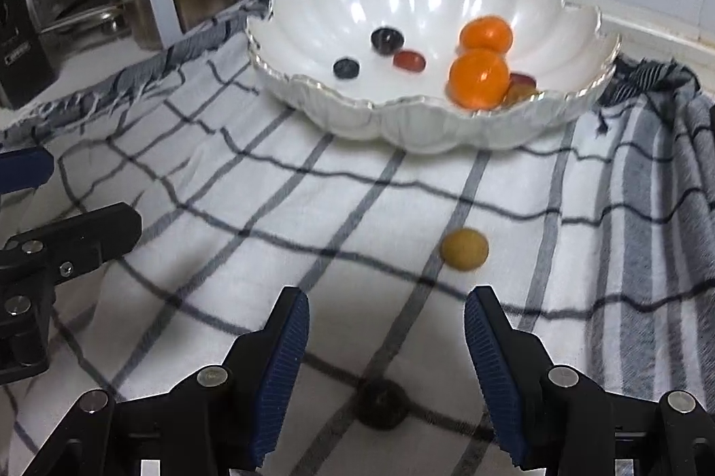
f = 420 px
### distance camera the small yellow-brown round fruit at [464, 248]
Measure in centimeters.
about 20.1 centimeters

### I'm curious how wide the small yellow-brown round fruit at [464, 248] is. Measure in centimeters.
about 2.4 centimeters

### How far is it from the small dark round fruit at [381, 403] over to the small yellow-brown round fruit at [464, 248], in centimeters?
about 8.5 centimeters

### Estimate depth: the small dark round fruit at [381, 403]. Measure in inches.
about 5.9 inches

